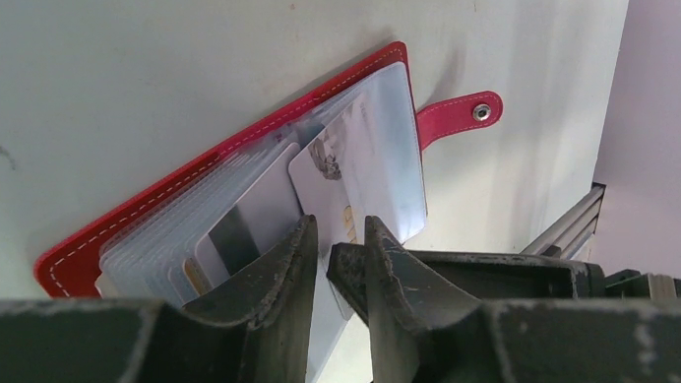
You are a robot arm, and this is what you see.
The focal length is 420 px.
[request] What is the fingertip distance to the red card holder at column 65, row 271?
[1] 1.9 centimetres
[2] 0.9 centimetres
[3] 8.1 centimetres
[4] 3.9 centimetres
[reply] 3
